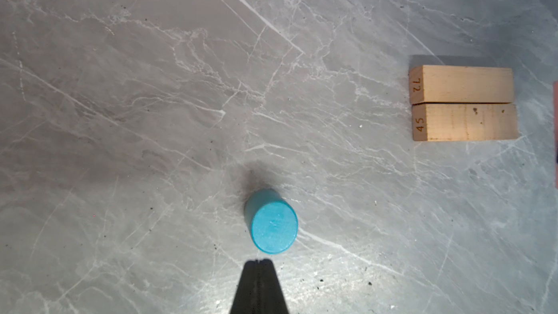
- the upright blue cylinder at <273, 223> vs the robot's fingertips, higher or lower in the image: higher
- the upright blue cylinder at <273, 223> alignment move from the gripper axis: right 1.0 centimetres, then down 2.9 centimetres
